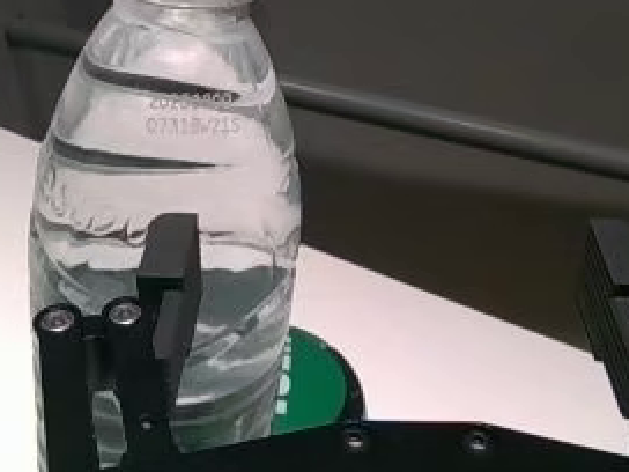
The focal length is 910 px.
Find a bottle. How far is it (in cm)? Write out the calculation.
Pixel: (169, 193)
Opposite edges: (42, 144), (297, 171)
Apparent size = sqrt((297 - 42)**2 + (171 - 144)**2) = 256 px
Physical size ~ 5.3 cm
Depth = focal length * physical size / apparent size = 910 * 5.3 / 256 = 18.8 cm
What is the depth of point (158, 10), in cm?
16.9
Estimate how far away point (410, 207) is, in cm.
93.6
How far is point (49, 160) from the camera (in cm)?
18.5
